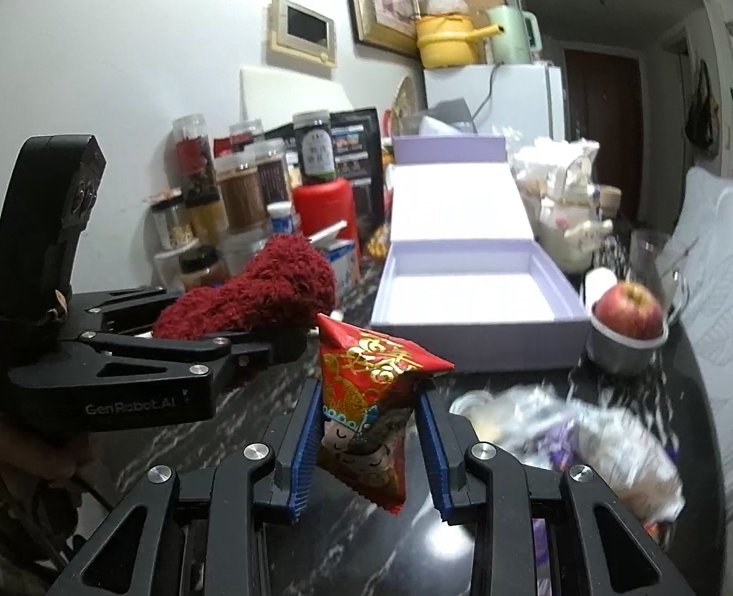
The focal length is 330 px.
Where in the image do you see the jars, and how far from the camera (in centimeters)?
(240, 191), 38.7 centimeters

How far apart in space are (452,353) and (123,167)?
53.9 cm

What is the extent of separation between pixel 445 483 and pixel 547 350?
10.86 inches

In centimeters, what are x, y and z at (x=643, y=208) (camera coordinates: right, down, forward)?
(306.9, -100.6, 262.5)

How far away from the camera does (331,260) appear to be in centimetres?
44.6

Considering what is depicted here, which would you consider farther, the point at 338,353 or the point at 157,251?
the point at 157,251

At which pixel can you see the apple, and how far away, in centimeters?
(630, 312), 23.3 centimeters

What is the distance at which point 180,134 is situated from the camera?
0.427m

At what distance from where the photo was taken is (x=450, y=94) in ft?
3.319

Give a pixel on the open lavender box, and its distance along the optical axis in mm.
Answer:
[479, 334], 295 mm

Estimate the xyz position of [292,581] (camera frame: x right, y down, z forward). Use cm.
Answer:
(-4.9, 18.4, 15.3)

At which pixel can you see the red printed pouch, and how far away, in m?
[372,406], 0.098 m

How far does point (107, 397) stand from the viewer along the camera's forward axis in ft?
0.258

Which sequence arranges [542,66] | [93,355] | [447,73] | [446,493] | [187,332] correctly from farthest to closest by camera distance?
[447,73] → [542,66] → [187,332] → [93,355] → [446,493]

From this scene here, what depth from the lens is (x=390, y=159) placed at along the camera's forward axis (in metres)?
0.774

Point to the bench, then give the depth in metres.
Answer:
(323, 568), 0.162 metres

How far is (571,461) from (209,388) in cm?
22.9

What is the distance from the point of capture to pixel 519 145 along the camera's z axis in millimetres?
775

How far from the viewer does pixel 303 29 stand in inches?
23.04

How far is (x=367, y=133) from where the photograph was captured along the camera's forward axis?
55.2cm

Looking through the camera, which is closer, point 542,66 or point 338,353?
point 338,353

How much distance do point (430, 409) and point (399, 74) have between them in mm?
1272
